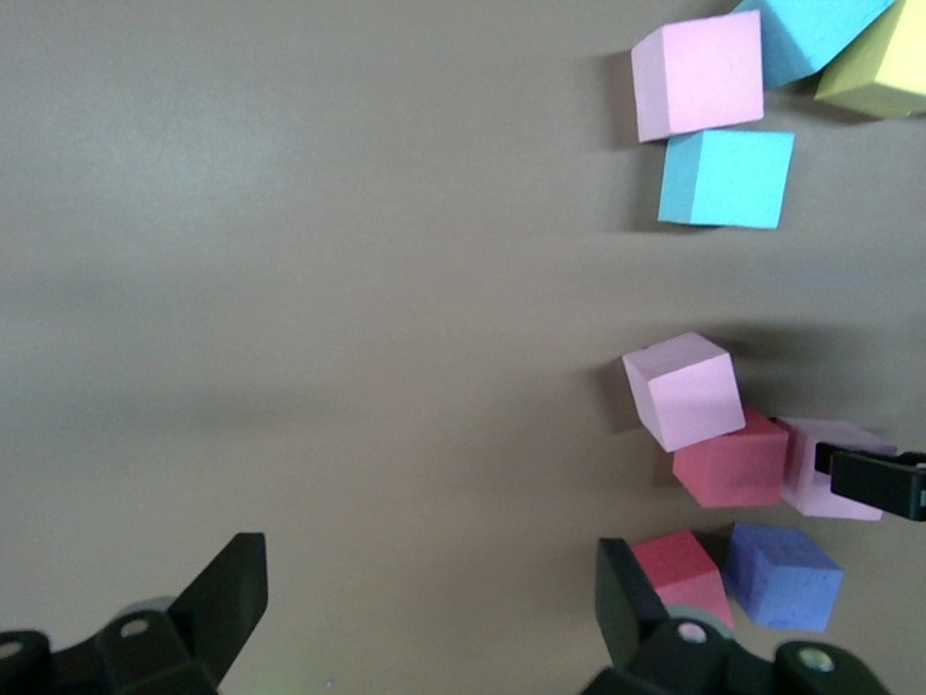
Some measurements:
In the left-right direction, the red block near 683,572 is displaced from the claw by 7 inches right.
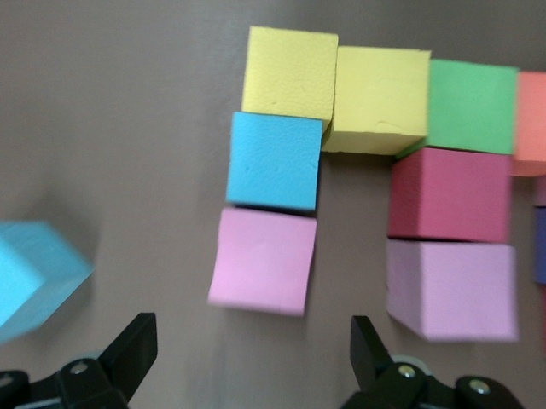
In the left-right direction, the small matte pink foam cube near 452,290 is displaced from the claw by 5 inches right.
